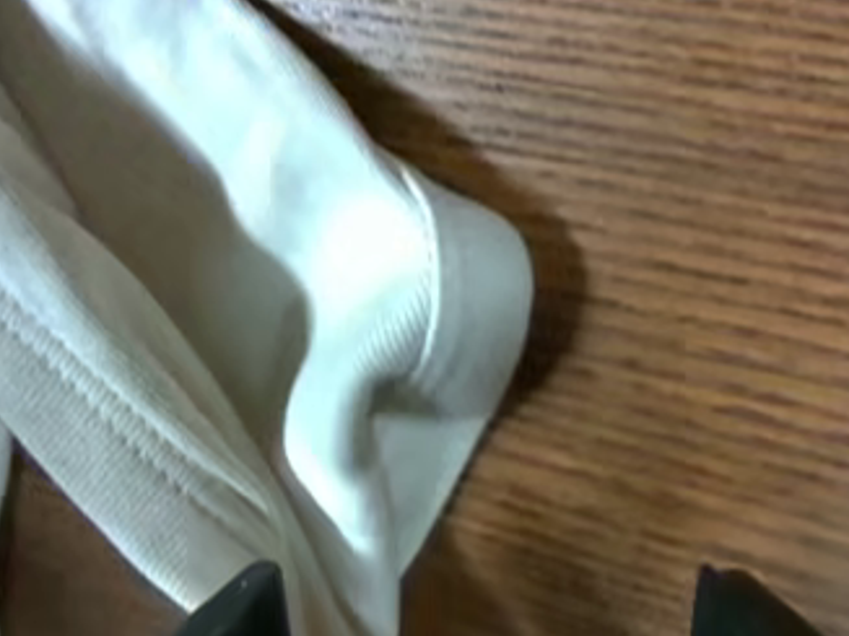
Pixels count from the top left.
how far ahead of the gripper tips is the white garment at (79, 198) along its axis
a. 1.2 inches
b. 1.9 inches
b
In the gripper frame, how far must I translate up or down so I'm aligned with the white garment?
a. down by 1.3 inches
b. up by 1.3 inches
b
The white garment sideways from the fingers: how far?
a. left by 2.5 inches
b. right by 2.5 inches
a
